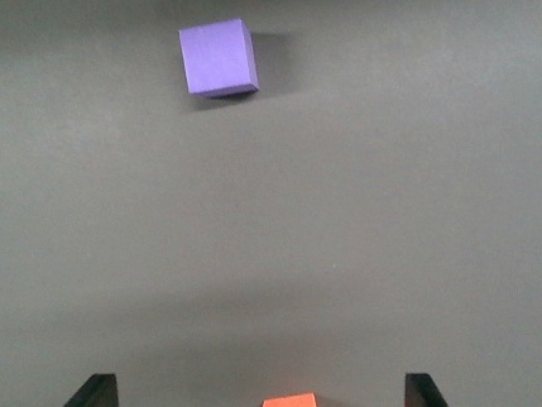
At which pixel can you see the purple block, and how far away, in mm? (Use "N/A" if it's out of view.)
(x=216, y=56), 470 mm

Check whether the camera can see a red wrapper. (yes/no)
No

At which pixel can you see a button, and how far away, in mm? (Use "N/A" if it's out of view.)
N/A

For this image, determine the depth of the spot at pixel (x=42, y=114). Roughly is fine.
About 559 mm.

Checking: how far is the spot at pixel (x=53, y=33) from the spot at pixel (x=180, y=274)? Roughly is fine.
That's roughly 301 mm.

